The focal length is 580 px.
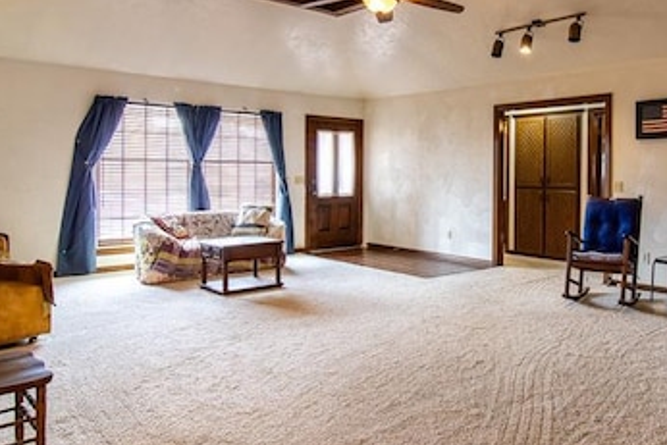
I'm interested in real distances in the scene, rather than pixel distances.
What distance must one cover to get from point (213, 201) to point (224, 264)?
8.53 ft

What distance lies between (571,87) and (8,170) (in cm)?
643

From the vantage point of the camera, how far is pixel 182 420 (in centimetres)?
319

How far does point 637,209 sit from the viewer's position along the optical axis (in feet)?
17.8

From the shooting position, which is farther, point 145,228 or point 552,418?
point 145,228

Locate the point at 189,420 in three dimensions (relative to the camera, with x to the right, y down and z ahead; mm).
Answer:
(-689, 993, 3181)

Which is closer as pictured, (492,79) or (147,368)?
(147,368)

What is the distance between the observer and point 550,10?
17.8ft

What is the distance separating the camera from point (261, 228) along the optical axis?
7761mm

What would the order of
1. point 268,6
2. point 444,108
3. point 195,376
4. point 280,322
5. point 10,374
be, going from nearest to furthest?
point 10,374, point 195,376, point 280,322, point 268,6, point 444,108

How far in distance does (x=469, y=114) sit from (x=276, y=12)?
2.89 metres

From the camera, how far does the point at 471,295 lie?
5808 mm

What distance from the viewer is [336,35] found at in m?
7.29

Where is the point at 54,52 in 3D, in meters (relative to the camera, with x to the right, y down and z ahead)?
(-3.03, -1.92, 7.09)

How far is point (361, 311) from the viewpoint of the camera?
530cm

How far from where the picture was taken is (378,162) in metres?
9.48

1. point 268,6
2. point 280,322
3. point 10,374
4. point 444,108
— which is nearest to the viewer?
point 10,374

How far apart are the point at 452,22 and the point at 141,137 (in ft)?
14.0

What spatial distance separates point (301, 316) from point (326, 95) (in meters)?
4.96

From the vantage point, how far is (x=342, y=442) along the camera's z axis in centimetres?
282

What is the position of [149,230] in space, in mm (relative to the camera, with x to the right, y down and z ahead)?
(-2018, 68, 7143)

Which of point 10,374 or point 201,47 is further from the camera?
point 201,47

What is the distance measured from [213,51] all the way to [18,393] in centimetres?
549
